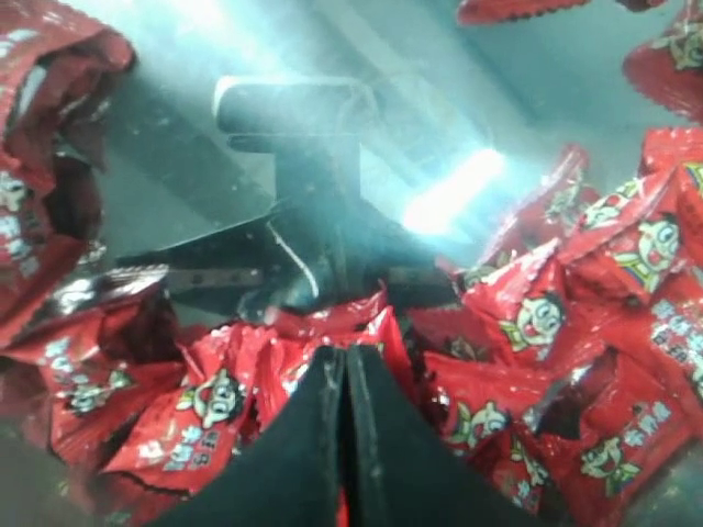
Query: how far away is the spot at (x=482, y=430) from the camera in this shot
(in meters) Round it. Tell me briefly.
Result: Seen from the camera, the spot at (x=482, y=430) lies at a depth of 0.11 m.
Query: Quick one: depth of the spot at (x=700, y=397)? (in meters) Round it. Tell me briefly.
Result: The spot at (x=700, y=397) lies at roughly 0.12 m from the camera.
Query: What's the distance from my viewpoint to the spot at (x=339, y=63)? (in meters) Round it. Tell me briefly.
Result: The camera sees the spot at (x=339, y=63) at a depth of 0.12 m.
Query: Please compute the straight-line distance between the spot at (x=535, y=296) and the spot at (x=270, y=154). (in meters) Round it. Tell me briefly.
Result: The spot at (x=535, y=296) and the spot at (x=270, y=154) are 0.07 m apart.
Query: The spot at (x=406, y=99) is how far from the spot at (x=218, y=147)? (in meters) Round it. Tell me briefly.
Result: Going straight from the spot at (x=218, y=147) to the spot at (x=406, y=99) covers 0.05 m.
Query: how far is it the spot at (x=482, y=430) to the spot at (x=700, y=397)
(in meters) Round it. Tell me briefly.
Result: Between the spot at (x=482, y=430) and the spot at (x=700, y=397), the distance is 0.05 m.
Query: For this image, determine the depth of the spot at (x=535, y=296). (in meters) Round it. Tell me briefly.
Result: Relative to the camera, the spot at (x=535, y=296) sits at a depth of 0.11 m.
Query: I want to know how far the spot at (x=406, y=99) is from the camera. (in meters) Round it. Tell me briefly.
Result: The distance from the camera to the spot at (x=406, y=99) is 0.13 m.
